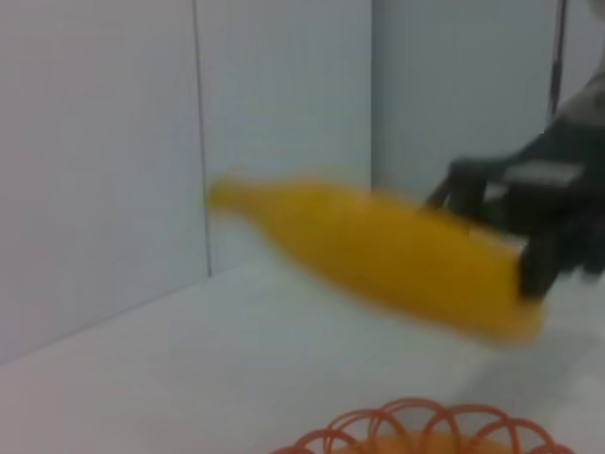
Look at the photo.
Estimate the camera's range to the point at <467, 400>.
0.466 m
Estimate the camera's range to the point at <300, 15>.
0.779 m
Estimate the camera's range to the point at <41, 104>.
0.524 m
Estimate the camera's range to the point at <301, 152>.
0.831 m
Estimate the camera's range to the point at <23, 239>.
0.532 m
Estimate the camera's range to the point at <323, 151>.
0.872 m
